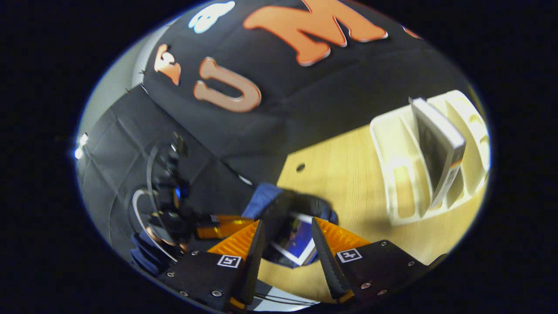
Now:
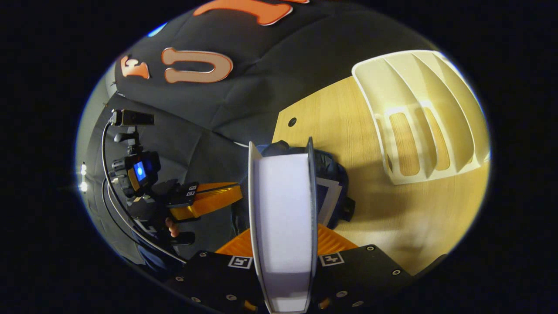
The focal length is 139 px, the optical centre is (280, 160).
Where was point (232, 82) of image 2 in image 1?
[253, 116]
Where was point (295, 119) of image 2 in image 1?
[304, 166]
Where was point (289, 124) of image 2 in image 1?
[297, 170]
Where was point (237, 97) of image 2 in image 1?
[255, 133]
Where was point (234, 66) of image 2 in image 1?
[261, 100]
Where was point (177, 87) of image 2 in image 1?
[201, 105]
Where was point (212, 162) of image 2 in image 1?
[212, 190]
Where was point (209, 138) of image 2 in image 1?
[215, 166]
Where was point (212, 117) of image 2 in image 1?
[224, 147]
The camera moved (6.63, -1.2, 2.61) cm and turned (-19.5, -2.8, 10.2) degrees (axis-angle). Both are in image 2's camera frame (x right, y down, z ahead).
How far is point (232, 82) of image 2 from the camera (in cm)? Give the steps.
Same point in image 1: (253, 116)
Lens distortion: too large to triangulate
Depth by eye ≈ 50.3 cm
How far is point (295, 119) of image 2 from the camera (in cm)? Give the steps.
Same point in image 1: (304, 166)
Lens distortion: too large to triangulate
Depth by eye ≈ 65.7 cm
